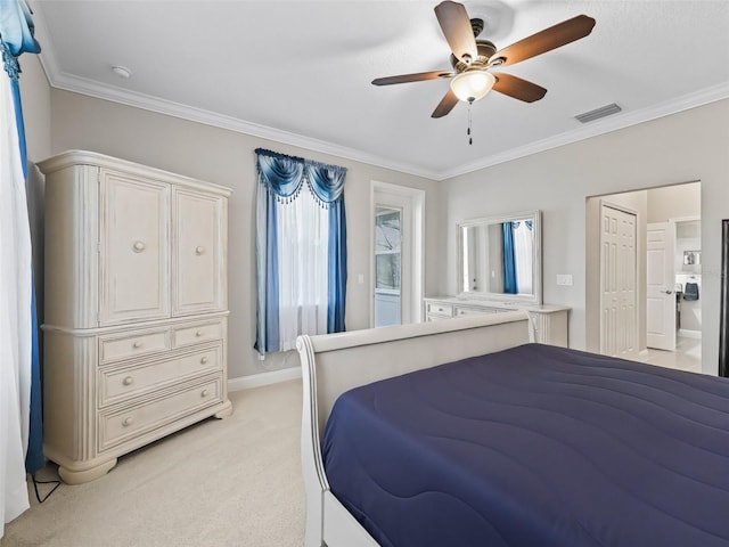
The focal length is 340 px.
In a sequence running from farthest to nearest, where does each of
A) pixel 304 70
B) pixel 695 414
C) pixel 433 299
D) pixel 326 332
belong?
pixel 433 299
pixel 326 332
pixel 304 70
pixel 695 414

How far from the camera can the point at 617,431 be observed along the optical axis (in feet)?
3.59

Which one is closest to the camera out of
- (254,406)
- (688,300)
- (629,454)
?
(629,454)

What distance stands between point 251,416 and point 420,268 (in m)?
3.01

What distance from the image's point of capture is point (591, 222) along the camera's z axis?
357cm

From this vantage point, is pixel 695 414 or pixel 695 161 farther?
pixel 695 161

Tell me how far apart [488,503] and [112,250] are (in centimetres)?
237

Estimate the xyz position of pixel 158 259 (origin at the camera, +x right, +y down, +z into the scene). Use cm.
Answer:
(-142, -10, 233)

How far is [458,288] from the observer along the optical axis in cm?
473

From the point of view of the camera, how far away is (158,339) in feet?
7.64

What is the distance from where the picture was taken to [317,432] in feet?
4.78

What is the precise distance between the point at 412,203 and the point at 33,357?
170 inches

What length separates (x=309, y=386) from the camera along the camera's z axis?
4.72 feet

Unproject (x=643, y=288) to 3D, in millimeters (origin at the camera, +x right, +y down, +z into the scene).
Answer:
(3770, 208, 4559)

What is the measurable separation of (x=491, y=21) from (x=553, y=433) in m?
2.10

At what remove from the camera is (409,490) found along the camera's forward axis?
1053 mm

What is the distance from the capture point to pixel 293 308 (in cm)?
363

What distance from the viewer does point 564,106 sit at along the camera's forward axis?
9.61 feet

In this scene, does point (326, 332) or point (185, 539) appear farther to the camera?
point (326, 332)

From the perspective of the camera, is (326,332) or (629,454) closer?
(629,454)

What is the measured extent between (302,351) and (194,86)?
239 centimetres

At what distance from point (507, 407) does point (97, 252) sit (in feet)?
7.74

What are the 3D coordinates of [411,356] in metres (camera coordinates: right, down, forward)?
(0.26, 0.45, 1.83)
